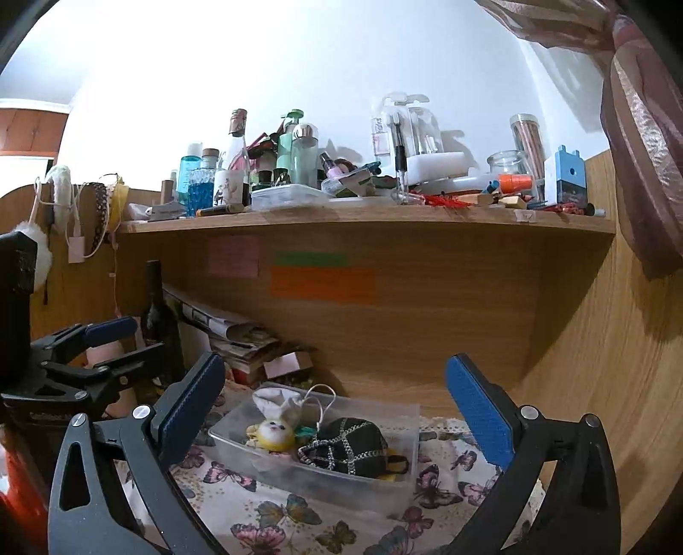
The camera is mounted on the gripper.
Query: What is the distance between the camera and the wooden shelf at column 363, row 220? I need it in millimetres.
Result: 250 millimetres
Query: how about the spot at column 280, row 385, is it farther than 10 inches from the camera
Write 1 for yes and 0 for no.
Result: 1
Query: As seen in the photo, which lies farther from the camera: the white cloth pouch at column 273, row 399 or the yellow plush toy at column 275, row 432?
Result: The white cloth pouch
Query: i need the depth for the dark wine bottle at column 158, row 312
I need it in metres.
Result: 0.371 metres
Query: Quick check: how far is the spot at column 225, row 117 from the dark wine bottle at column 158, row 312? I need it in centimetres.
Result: 47.9 centimetres
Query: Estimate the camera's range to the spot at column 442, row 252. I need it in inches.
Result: 17.3 inches
